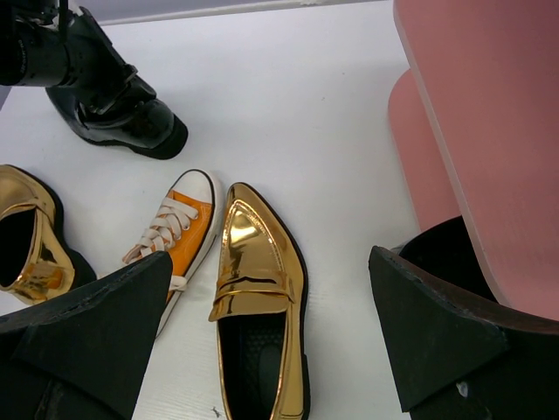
If you swept your eyes up from the bottom edge of the picture, which of the shiny gold loafer at (260, 295) or the orange sneaker at (183, 229) would you come to first?
A: the orange sneaker
B: the shiny gold loafer
B
If this image were rotated 180 degrees, on which side of the shiny gold loafer at (260, 295) would the glossy black shoe at (144, 126) be, left or right?
A: left
B: right
B
With a gradient filter shading the upper part of the frame, which of the orange sneaker at (183, 229) or the glossy black shoe at (144, 126) receives heavier shading?
A: the orange sneaker
B: the glossy black shoe
B
Suppose the shiny gold loafer at (260, 295) leans over sideways onto the glossy black shoe at (144, 126). Which side of the shiny gold loafer at (260, 295) should be propped, right or left, camera's view?
A: left
B: right
A
If one arm comes in from the left edge of the photo and another from the right, which arm is farther from the orange sneaker at (183, 229), right or left?
A: right
B: left
A
